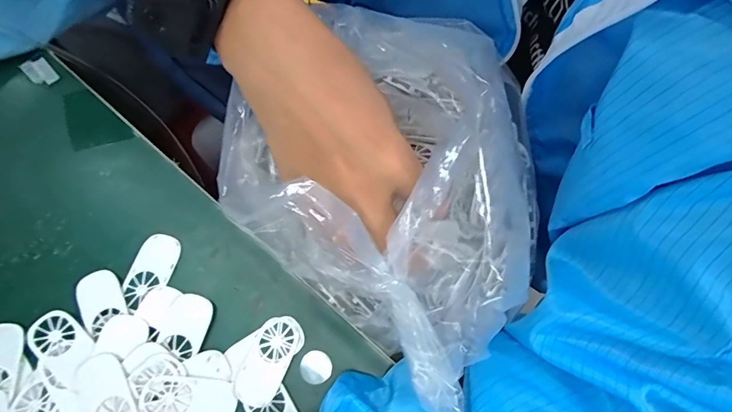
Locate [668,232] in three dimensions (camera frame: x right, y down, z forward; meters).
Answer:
(0.146, 0.013, 0.195)

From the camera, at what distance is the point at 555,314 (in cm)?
22.8

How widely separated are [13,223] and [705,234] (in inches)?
17.42

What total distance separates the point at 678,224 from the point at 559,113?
0.12 metres

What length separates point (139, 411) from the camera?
26.9 centimetres

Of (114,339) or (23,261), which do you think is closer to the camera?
(114,339)

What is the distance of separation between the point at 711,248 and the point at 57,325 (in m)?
0.39

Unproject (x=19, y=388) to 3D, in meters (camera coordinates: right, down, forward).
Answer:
(-0.228, 0.121, 0.285)

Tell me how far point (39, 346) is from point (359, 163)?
0.25 meters

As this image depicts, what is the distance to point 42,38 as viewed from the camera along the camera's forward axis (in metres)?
0.36

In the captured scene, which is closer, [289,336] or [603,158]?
[603,158]

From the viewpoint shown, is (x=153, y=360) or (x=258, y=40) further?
(x=153, y=360)

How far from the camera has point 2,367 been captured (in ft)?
0.95

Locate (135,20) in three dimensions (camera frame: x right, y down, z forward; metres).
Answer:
(-0.111, -0.090, 0.210)

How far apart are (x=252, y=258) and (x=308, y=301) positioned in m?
0.05

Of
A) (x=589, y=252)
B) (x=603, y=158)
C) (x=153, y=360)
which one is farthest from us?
(x=153, y=360)

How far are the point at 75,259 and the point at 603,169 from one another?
35.6 centimetres

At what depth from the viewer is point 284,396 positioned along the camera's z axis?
283 millimetres

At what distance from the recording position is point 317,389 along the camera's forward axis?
28.8cm

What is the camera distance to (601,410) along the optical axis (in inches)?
8.77

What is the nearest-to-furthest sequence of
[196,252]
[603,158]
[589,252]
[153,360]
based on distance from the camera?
[603,158] < [589,252] < [153,360] < [196,252]

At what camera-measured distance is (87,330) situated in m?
0.29

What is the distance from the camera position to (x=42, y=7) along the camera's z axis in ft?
1.15
